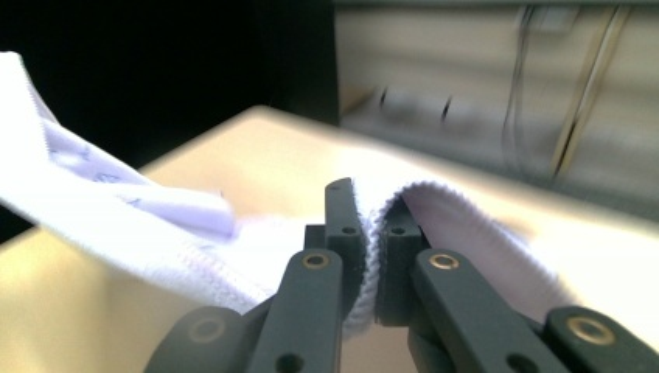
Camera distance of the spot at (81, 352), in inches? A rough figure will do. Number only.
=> 14
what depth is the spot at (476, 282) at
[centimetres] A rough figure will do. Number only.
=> 6
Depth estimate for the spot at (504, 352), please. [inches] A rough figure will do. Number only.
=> 2
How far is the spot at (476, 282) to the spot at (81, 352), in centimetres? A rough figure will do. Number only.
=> 45
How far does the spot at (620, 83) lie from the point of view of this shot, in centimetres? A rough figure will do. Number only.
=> 110
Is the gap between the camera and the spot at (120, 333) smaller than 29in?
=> yes
